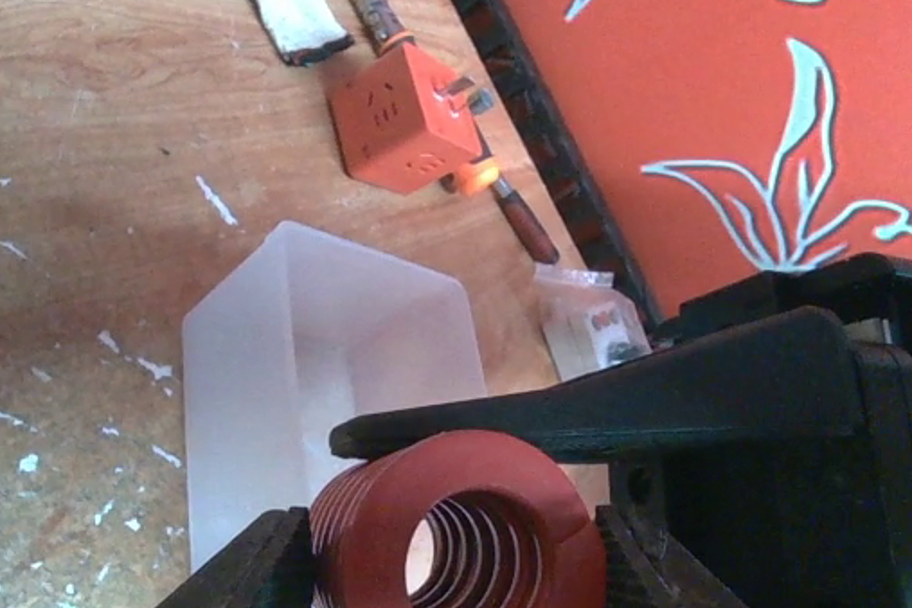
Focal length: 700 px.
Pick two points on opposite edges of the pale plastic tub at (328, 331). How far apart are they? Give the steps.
Real size ≈ 12.1 cm
Opposite edges: (185, 432), (440, 273)
Size in pixels = √((440 - 185)² + (432 - 273)²) = 301 px
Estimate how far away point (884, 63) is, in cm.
57.5
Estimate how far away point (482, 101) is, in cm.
51.2
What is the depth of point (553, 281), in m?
0.526
